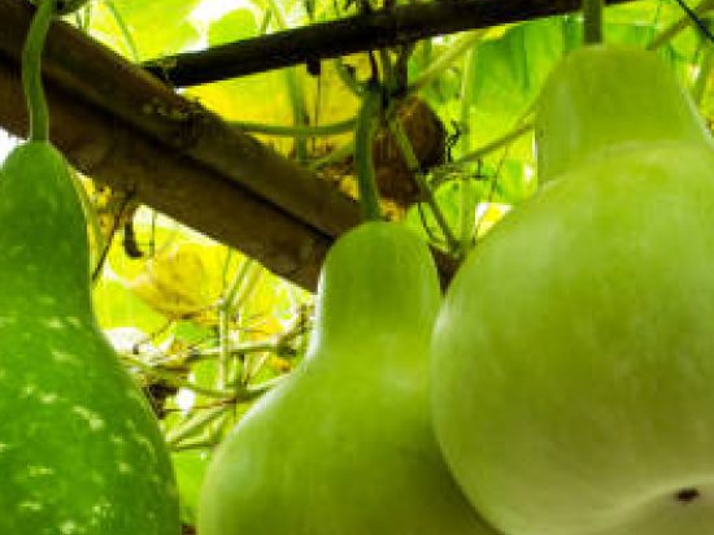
- How far does the camera sit from the hanging gourd at 358,482?
- 45.4 inches from the camera.
- how far away is the gourd stem at 366,153 from the hanging gourd at 358,482
- 9.3 inches
- Depth of the gourd stem at 366,153 from the viewer?
- The depth is 49.3 inches.
- What's the camera's distance to point 395,366?
- It's 47.6 inches away.
- What's the length of the vector from point 606,207 to point 90,453?
- It's about 12.7 inches.
- Work out how far point 421,451 is from point 395,366.
- approx 3.1 inches
